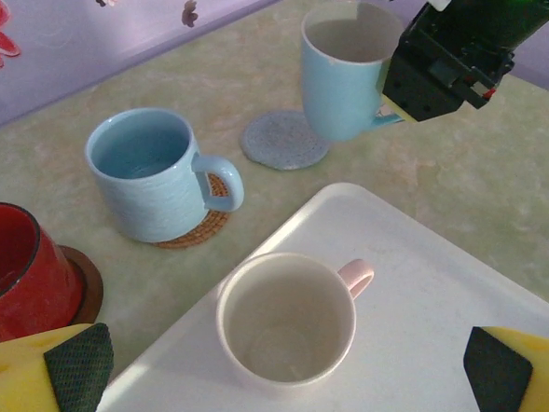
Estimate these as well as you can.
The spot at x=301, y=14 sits 65 cm from the camera.
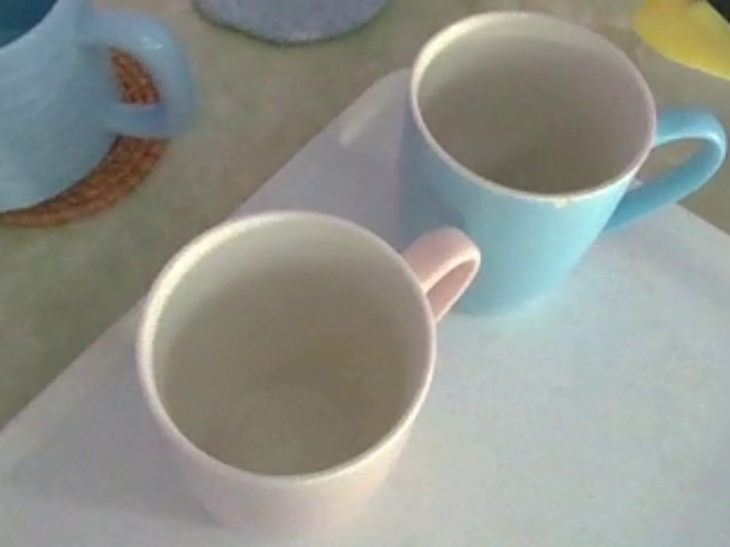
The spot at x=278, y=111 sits 42 cm from the camera.
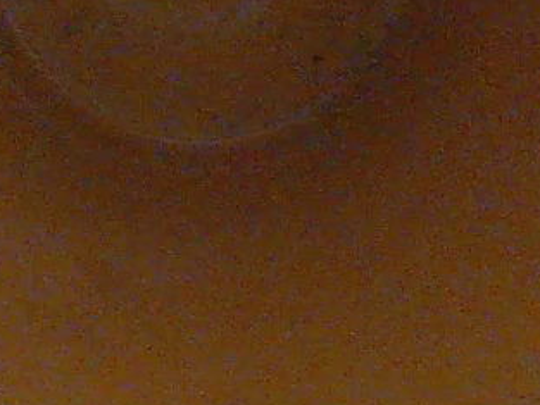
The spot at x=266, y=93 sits 13 cm from the camera.
